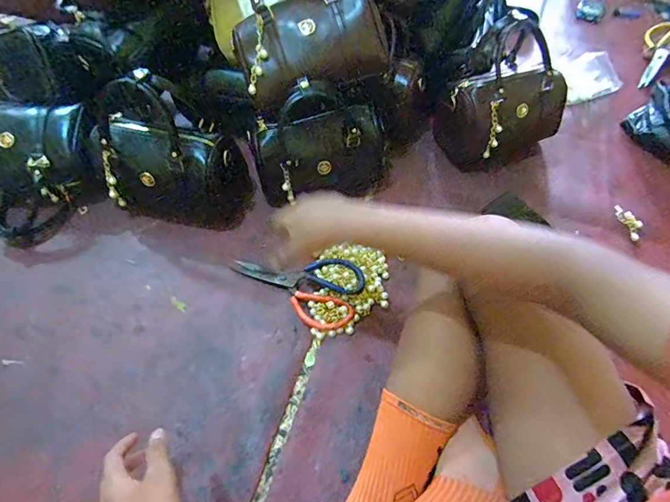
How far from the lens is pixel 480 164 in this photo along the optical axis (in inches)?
30.70

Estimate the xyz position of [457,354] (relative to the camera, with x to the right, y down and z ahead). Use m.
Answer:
(0.146, 0.124, 0.486)

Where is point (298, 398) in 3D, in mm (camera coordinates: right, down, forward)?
(-50, 209, 591)

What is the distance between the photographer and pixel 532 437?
0.447 meters

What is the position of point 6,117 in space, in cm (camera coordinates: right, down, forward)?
(-54.8, -22.4, 72.3)

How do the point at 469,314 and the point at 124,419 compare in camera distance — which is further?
the point at 124,419

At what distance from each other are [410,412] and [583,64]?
1004 mm

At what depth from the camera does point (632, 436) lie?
0.405m

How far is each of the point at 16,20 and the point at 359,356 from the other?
1022 mm

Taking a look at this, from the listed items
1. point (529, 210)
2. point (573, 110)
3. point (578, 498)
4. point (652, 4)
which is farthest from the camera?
point (652, 4)

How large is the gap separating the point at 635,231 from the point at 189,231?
81.5 cm

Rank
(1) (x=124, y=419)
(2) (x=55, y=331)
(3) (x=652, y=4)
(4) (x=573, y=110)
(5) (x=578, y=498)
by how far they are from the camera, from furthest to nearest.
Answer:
(3) (x=652, y=4) → (4) (x=573, y=110) → (2) (x=55, y=331) → (1) (x=124, y=419) → (5) (x=578, y=498)

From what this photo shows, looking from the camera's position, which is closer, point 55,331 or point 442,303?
point 442,303

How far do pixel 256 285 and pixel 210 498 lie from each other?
0.994 ft

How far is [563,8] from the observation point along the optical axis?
1.210m

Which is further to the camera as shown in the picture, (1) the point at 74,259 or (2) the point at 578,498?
(1) the point at 74,259

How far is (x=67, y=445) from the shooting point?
59.1 cm

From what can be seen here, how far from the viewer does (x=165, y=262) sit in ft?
2.377

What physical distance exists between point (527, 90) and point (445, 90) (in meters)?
0.150

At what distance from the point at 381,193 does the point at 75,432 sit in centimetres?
61.3

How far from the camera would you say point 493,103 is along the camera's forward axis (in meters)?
0.723

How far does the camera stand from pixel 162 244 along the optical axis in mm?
735

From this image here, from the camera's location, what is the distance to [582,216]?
0.769 meters
